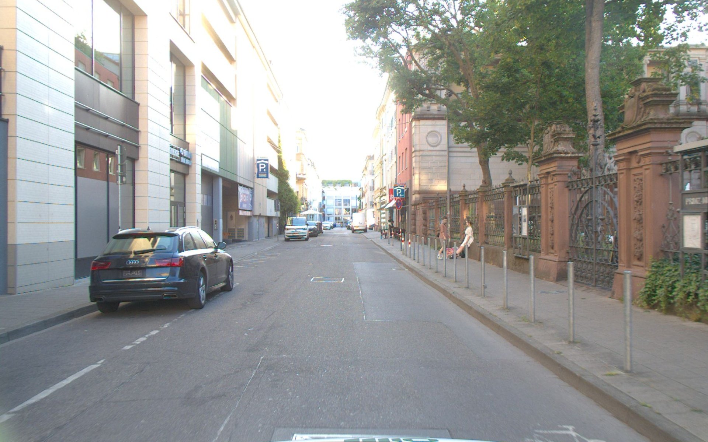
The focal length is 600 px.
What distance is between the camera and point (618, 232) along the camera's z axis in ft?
36.2

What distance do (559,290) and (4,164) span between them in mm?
11579

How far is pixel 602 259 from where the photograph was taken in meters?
13.6

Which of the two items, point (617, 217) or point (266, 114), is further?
point (266, 114)

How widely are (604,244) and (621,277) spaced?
144 centimetres

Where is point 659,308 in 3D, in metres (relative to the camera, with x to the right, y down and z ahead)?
(4.55, 1.32, 9.06)

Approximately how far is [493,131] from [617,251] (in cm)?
1110

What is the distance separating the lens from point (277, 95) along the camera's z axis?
63.9m

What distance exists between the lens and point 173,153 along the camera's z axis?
24.0 m

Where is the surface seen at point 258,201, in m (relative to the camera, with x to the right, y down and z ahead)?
(-8.18, -1.22, 48.11)

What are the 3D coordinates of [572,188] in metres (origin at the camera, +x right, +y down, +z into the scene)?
(4.80, -0.63, 13.46)

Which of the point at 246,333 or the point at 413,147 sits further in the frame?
the point at 413,147

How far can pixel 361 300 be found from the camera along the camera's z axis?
11996 mm

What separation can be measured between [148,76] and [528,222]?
13.6 meters

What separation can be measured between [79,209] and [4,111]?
4.18 meters

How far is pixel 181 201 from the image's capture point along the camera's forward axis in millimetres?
27150

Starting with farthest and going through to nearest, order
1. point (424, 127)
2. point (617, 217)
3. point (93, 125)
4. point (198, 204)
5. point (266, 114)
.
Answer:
point (266, 114) → point (424, 127) → point (198, 204) → point (93, 125) → point (617, 217)

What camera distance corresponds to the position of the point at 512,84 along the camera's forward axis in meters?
19.8

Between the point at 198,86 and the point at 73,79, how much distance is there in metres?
13.0

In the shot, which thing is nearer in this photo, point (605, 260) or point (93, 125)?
point (605, 260)

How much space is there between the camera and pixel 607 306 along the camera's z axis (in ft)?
32.1

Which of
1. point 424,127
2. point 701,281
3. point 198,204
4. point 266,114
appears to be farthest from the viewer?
point 266,114

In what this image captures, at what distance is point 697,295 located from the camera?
26.9 ft
